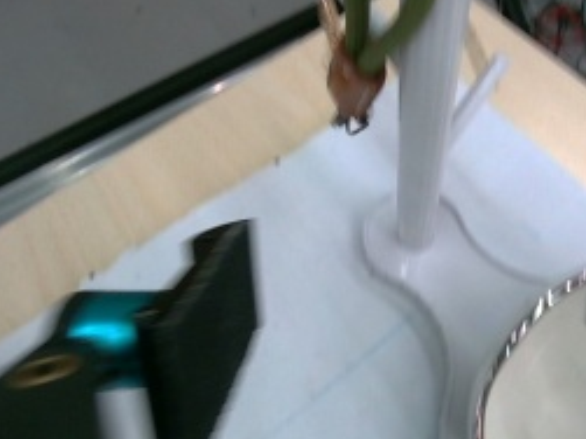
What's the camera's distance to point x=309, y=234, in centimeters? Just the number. 30.1
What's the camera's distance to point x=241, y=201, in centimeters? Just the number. 31.9
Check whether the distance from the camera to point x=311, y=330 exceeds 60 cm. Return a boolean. false
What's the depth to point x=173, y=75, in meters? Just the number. 1.217
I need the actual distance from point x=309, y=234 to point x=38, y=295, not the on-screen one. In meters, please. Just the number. 0.168
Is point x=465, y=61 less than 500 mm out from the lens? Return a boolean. true
